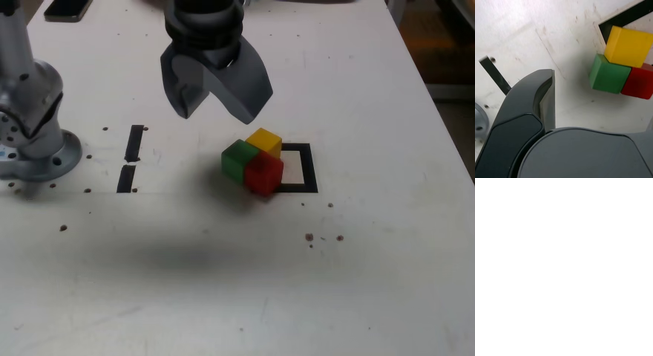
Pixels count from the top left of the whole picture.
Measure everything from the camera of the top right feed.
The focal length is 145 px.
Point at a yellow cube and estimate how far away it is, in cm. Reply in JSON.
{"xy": [628, 46], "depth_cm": 17.3}
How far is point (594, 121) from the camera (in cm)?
27.6
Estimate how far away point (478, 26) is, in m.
0.217
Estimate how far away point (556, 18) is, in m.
0.198
